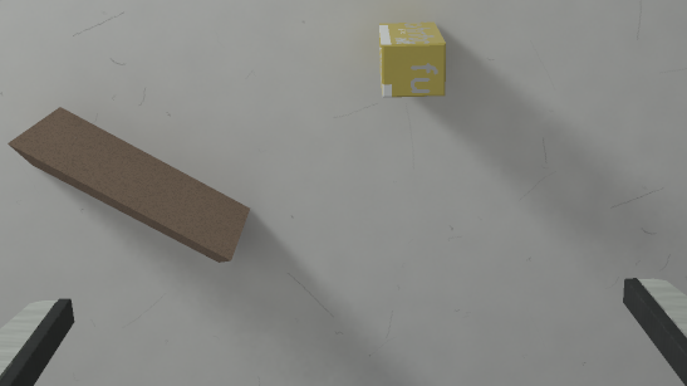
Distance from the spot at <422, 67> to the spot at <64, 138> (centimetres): 17 cm
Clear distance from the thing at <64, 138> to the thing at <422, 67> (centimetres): 10 cm
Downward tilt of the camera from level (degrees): 69 deg
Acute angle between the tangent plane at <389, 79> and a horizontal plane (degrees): 3 deg
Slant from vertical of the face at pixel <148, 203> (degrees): 0 deg
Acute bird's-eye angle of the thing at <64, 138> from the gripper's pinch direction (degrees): 32 deg
